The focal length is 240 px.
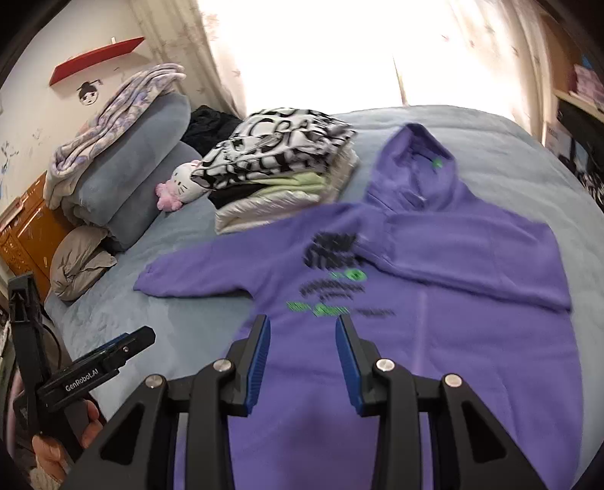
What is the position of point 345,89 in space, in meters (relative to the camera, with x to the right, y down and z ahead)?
(0.237, -0.862, 1.058)

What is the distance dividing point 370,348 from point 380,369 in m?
0.015

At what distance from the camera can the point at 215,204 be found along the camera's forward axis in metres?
0.500

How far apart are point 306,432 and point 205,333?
0.217 meters

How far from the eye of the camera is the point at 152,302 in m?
0.412

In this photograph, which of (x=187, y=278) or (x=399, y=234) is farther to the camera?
(x=187, y=278)

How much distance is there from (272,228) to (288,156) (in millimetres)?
143

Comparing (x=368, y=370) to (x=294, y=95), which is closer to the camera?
(x=368, y=370)

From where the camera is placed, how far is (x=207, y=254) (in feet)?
1.561

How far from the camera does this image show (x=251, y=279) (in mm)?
346

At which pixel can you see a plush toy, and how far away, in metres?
(180, 185), 0.716 metres

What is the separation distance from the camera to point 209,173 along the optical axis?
0.453 meters

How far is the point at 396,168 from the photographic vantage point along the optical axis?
1.554ft

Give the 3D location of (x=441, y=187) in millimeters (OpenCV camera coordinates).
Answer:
(269, -115, 386)

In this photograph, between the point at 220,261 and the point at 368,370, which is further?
the point at 220,261

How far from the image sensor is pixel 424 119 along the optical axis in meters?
0.745

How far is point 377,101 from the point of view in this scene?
1053 mm

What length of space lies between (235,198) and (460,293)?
446 millimetres

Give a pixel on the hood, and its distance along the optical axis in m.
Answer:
[412, 166], 0.470 m
